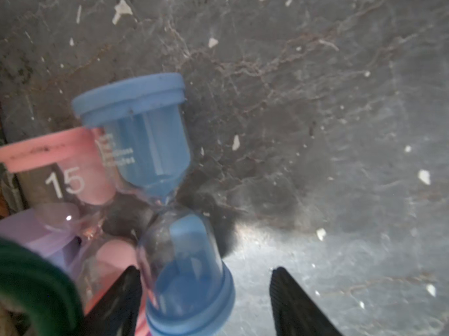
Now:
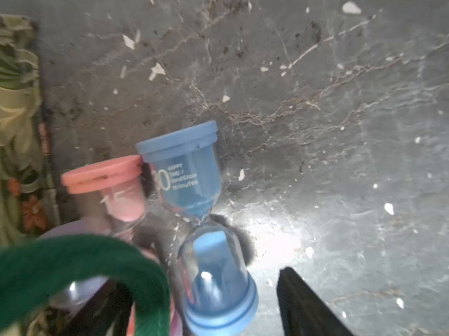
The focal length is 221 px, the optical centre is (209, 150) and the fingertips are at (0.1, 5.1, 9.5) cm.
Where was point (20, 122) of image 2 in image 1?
out of view
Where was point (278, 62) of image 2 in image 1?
out of view
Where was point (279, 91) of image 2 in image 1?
[283, 27]
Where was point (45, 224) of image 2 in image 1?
[6, 212]
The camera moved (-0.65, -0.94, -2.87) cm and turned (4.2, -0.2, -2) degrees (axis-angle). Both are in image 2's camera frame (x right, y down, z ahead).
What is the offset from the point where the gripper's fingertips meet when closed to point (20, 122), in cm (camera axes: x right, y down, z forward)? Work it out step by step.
In image 1: out of view, so can't triangulate
Depth by eye ≈ 14.8 cm
Right of the camera = (x - centre x) × depth / focal length = (20 - 209) × 14.8 / 221 = -12.7 cm
Down from the camera = (y - centre y) × depth / focal length = (122 - 150) × 14.8 / 221 = -1.9 cm
Offset = (right, down, depth) - fingertips = (-12.7, -1.9, 14.8) - (0.1, 5.1, 9.5) = (-12.8, -7.0, 5.3) cm
Would the fingertips close on that exact spot? no
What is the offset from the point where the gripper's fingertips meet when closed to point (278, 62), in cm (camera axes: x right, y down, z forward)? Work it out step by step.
In image 1: out of view, so can't triangulate
Depth by eye ≈ 12.5 cm
Right of the camera ≈ 3.9 cm
Down from the camera ≈ -4.7 cm
Offset = (right, down, depth) - fingertips = (3.9, -4.7, 12.5) - (0.1, 5.1, 9.5) = (3.8, -9.8, 3.0) cm
Would the fingertips close on that exact spot? no
